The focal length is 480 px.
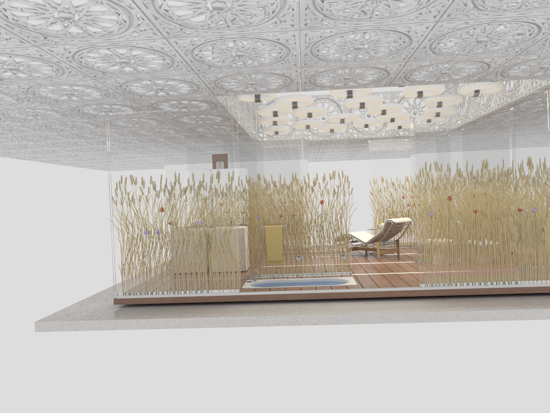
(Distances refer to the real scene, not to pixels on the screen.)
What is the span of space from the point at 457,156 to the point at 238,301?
12.0 ft

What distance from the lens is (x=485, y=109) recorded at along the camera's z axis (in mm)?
6437

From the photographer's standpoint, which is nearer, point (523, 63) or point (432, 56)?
point (432, 56)

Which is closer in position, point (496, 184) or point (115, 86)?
point (115, 86)

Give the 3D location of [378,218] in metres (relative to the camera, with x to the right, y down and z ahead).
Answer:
(2.50, 0.29, 11.49)

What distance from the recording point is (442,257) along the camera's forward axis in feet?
21.3

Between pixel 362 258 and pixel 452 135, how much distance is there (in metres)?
3.91

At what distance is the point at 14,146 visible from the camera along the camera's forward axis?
36.8ft

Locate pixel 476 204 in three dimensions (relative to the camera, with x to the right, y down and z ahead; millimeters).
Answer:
(2738, -26, 6467)

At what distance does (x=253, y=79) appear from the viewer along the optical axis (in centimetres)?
592

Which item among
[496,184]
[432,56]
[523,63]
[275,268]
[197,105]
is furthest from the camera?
[275,268]

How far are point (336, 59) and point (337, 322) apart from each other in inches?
123

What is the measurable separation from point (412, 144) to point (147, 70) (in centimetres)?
540

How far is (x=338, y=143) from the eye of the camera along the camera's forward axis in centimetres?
780

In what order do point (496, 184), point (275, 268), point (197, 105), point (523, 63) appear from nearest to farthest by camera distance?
point (523, 63) < point (496, 184) < point (197, 105) < point (275, 268)

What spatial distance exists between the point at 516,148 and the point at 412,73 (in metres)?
1.84

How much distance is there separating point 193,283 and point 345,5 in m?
4.34

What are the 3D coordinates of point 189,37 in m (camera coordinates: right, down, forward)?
(-0.78, -1.53, 4.33)

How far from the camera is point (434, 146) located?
21.3 feet

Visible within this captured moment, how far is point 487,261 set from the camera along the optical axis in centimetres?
647

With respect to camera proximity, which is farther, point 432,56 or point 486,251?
point 486,251

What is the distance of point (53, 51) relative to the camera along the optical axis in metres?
4.57

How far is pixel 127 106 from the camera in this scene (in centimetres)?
722
